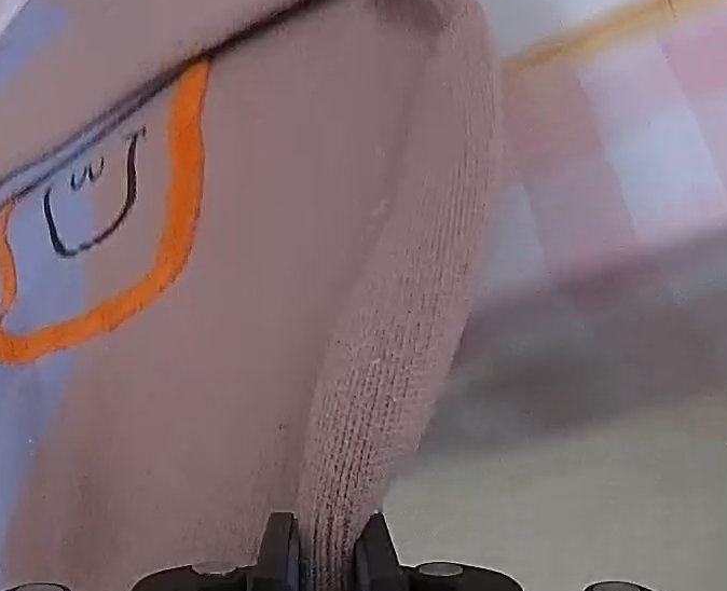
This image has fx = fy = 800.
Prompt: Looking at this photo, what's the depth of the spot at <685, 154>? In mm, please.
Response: roughly 203 mm

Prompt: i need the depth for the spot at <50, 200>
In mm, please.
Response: roughly 343 mm

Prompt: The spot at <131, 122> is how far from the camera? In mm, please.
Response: roughly 322 mm

